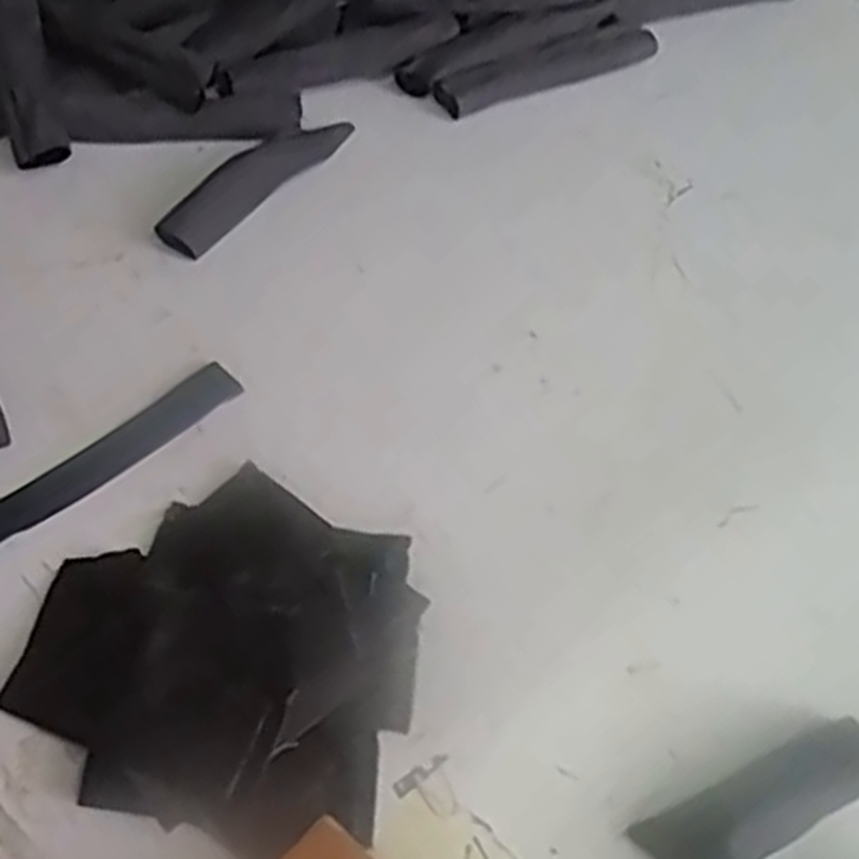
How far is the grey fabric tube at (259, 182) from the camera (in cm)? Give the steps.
Edge pixels: (175, 251), (343, 122)
Actual size ≈ 12.5 cm
Size in pixels = √((343 - 175)² + (251 - 122)²) = 212 px
Focal length ≈ 1070 px
Distance from the camera = focal length · actual size / size in pixels = 1070 · 12.5 / 212 = 63.1 cm
